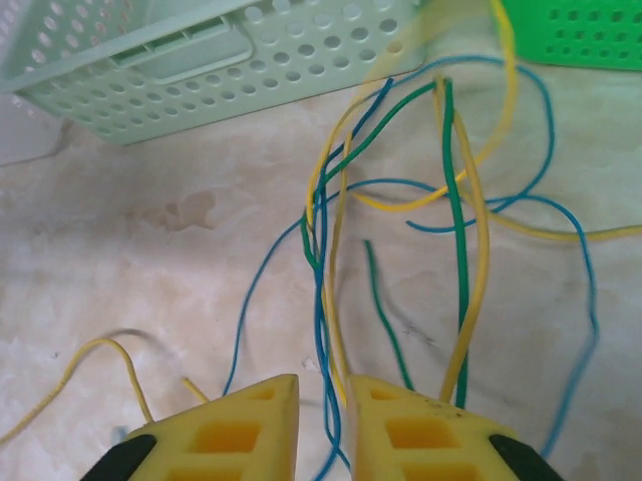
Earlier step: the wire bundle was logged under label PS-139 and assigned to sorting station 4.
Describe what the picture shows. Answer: A yellow and black gripper is above a pale, mottled surface strewn with loose blue, green and yellow wires, with plastic baskets along the top.
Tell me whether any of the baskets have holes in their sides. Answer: Yes, there are baskets with holes in their sides.
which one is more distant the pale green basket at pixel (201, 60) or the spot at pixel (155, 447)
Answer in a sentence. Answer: Of the pale green basket at pixel (201, 60) and the spot at pixel (155, 447), the more distant from the viewpoint is the pale green basket at pixel (201, 60).
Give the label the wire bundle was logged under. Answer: PS-139
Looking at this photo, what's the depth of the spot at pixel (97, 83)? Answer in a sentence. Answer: The spot at pixel (97, 83) appears at a camera distance of 23.1 cm.
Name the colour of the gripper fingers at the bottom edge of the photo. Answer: Yellow and black
